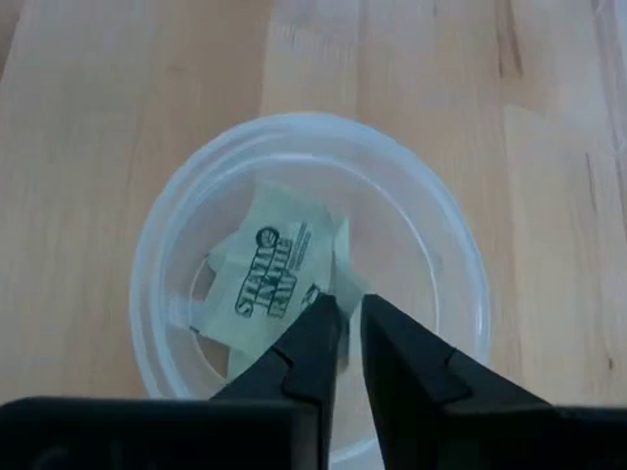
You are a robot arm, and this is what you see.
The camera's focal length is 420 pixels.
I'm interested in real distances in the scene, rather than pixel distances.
Going straight from the spot at <611, 105> to the spot at <600, 302> covers 14.7 cm.
Of the spot at <22, 351> and the spot at <149, 360>, nearest the camera position is the spot at <149, 360>.
As for the spot at <261, 370> and the spot at <600, 302>, the farther away is the spot at <600, 302>.
The depth of the spot at <611, 105> is 30.3 cm.
